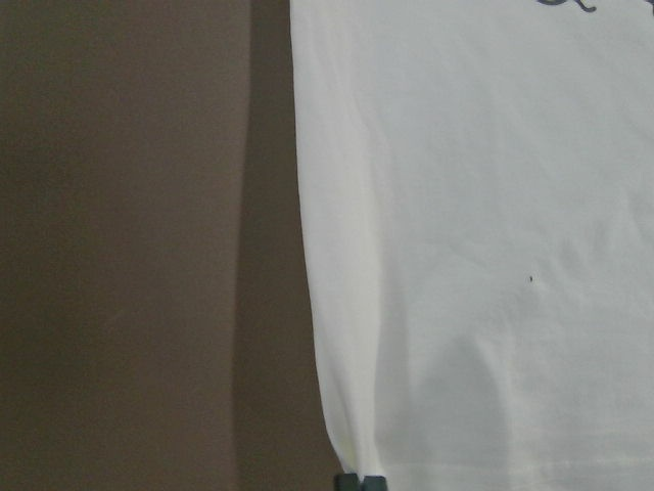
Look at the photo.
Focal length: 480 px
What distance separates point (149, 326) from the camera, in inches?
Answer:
Depth: 8 inches.
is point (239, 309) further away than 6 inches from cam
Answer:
Yes.
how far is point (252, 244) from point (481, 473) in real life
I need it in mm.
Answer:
About 141 millimeters apart.
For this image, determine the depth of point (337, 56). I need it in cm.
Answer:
Looks like 24 centimeters.
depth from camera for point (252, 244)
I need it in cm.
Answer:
Roughly 21 centimeters from the viewpoint.
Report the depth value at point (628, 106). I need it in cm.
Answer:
Roughly 27 centimeters.
